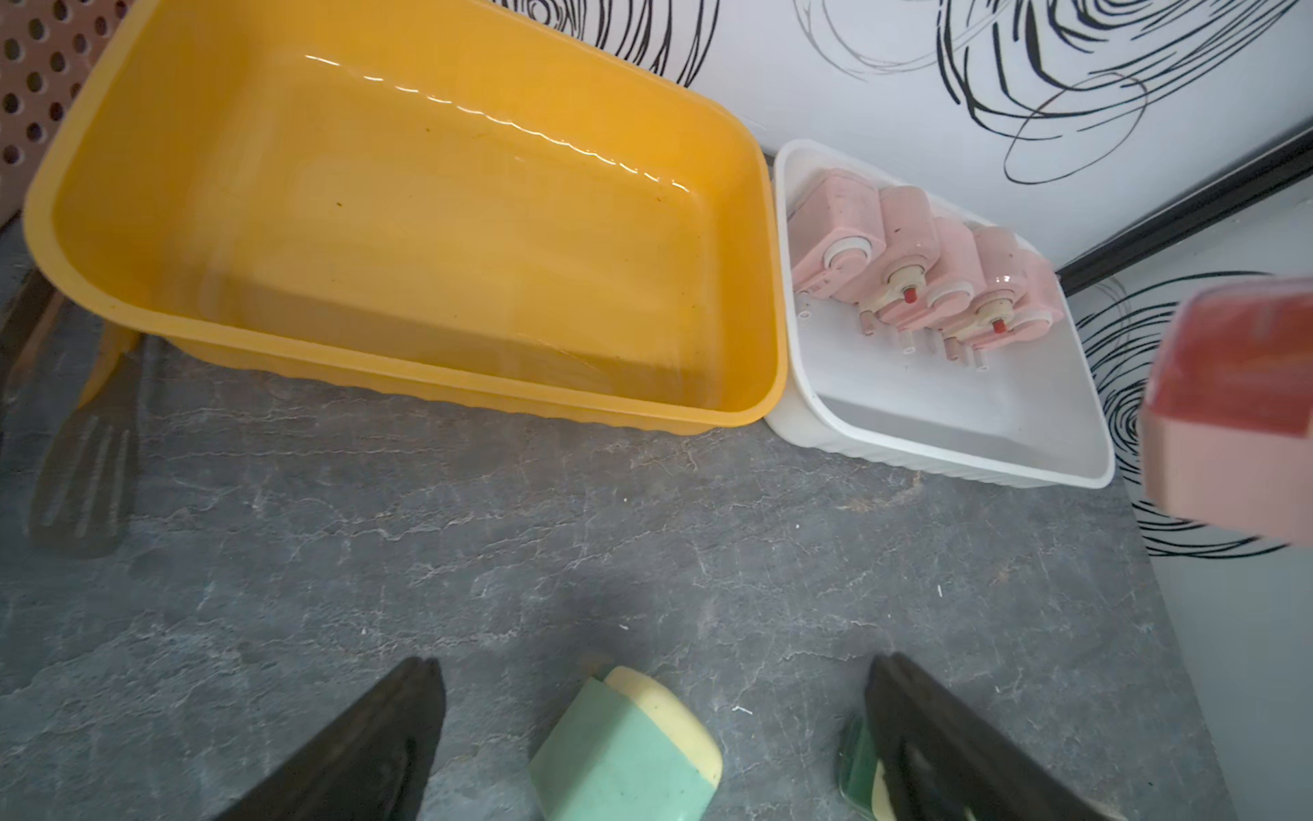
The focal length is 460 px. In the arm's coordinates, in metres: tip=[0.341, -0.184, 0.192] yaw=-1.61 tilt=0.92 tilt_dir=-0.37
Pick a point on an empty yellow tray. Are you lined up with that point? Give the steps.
Empty yellow tray: at (427, 382)
Spot straight below the gripper: (520, 636)
Offset right in the picture ≈ -0.062 m
Offset up in the picture ≈ 0.103 m
Picture right, in the arm's axes = (cos(yaw), sin(yaw)) = (cos(-1.61), sin(-1.61)) = (-0.039, -0.999)
Picture up, in the arm's axes = (-sin(yaw), cos(yaw)) = (0.999, -0.039)
Move = offset right × picture right + offset up × picture up = -0.062 × (-0.039, -0.999) + 0.103 × (0.999, -0.039) = (0.105, 0.058) m
New position = tip + move = (0.341, -0.184) + (0.105, 0.058) = (0.446, -0.126) m
Length of the move = √(0.105² + 0.058²) = 0.120 m
Lined up (within 0.02 m)? 0.120 ≥ 0.02, so no
